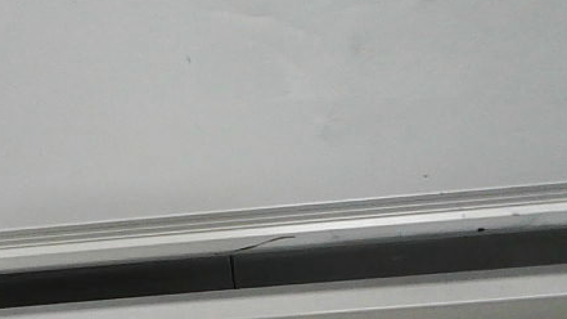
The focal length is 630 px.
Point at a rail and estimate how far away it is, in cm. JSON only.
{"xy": [232, 234], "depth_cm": 23.9}
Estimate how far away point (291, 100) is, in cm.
21.9
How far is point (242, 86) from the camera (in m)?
0.217
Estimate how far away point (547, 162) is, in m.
0.226
